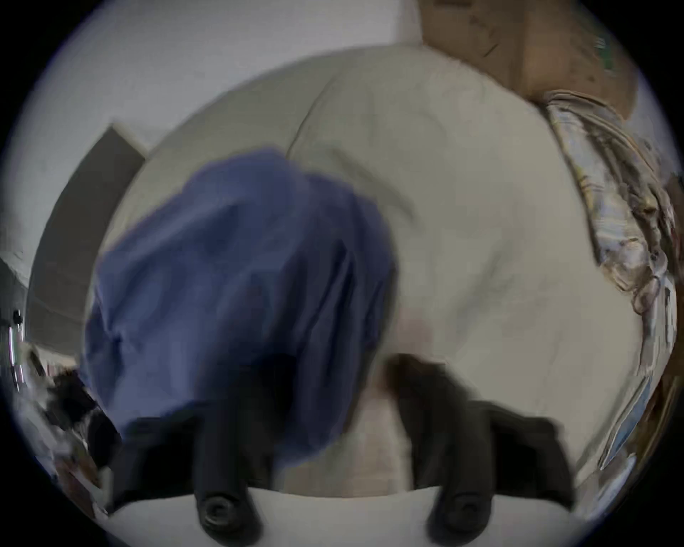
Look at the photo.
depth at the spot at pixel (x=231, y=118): 31.0 cm
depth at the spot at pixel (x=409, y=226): 13.2 cm
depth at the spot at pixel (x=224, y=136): 27.6 cm
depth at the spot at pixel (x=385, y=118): 18.4 cm
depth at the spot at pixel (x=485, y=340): 9.7 cm
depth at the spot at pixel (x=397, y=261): 12.6 cm
